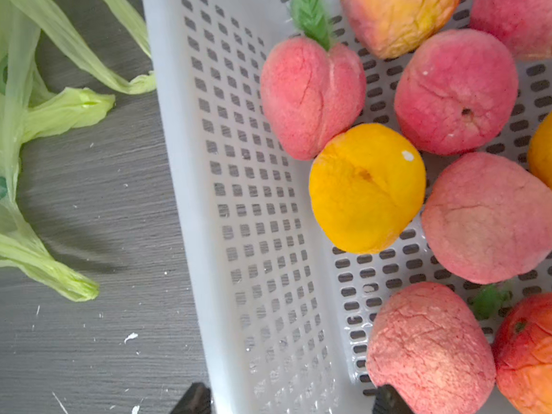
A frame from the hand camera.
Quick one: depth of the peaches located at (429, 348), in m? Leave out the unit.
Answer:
0.150
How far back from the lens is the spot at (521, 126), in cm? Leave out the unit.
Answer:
18.8
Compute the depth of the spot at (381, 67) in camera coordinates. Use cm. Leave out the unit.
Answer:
22.1
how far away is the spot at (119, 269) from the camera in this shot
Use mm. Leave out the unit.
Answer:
298
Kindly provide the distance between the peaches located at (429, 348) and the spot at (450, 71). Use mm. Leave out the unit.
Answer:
129
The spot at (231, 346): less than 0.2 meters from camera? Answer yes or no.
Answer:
Yes.
